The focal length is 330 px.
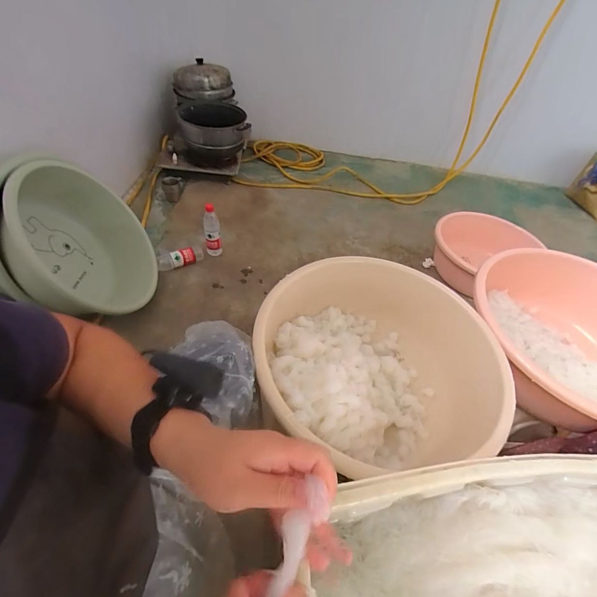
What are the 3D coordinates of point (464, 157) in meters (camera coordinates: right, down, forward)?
(0.969, -0.825, 1.903)

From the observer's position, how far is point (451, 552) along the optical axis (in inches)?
16.89

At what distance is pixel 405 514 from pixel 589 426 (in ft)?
1.403

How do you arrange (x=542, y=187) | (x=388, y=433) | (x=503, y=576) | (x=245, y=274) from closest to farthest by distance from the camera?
(x=503, y=576) < (x=388, y=433) < (x=245, y=274) < (x=542, y=187)

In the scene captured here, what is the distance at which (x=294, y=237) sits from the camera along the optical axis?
58.72 inches

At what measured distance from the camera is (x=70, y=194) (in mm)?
1029

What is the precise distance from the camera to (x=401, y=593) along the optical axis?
407mm

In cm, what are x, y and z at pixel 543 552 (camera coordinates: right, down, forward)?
(32.2, 33.4, 42.9)

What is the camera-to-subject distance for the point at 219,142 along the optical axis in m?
1.539

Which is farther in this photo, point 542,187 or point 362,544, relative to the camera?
point 542,187

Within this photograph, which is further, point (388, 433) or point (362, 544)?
point (388, 433)

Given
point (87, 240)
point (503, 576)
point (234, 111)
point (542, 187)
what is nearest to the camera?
point (503, 576)

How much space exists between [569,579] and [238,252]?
1229 mm

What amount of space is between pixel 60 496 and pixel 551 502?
1.997 ft

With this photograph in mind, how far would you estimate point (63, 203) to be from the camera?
3.355ft

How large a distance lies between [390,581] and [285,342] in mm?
395

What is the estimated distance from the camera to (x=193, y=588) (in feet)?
1.286

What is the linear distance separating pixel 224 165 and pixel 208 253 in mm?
609

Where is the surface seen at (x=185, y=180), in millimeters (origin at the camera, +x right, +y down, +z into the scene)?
(-558, -582, 1607)

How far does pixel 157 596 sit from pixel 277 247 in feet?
3.870

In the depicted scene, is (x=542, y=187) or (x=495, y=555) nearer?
(x=495, y=555)

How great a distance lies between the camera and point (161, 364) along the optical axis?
0.987 ft

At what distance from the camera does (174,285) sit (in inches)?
47.02
